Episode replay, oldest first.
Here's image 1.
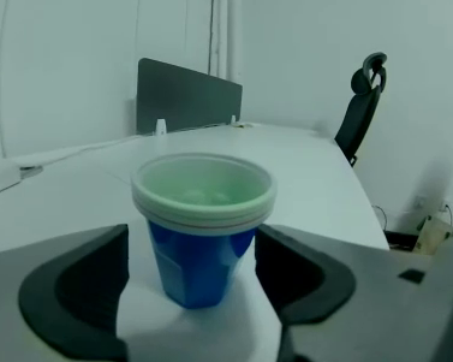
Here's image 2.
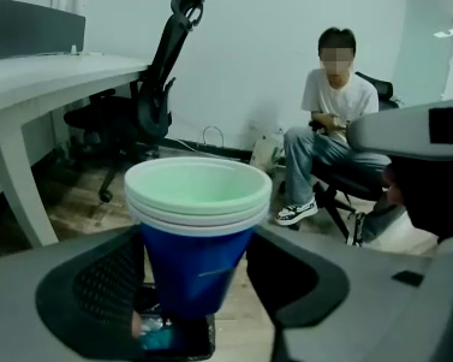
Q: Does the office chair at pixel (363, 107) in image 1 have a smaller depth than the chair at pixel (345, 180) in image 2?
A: Yes.
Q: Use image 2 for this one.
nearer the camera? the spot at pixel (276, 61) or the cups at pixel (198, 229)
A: The cups at pixel (198, 229).
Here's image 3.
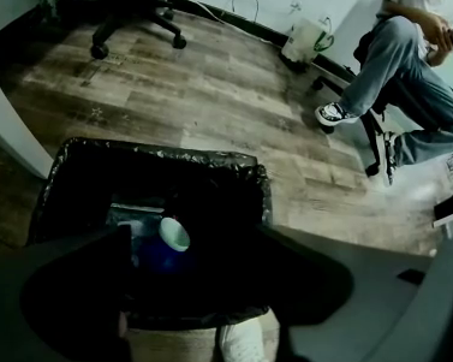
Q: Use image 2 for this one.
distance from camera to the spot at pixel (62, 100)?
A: 261 millimetres.
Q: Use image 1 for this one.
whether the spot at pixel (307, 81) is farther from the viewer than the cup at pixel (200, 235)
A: Yes.
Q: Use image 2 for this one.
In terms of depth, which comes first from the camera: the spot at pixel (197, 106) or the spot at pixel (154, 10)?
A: The spot at pixel (154, 10).
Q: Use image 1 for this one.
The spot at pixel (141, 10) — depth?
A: 430 millimetres.
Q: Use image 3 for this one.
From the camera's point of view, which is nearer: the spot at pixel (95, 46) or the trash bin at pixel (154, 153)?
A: The trash bin at pixel (154, 153).
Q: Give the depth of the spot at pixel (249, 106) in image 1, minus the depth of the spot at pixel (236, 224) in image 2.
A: 1144 millimetres.
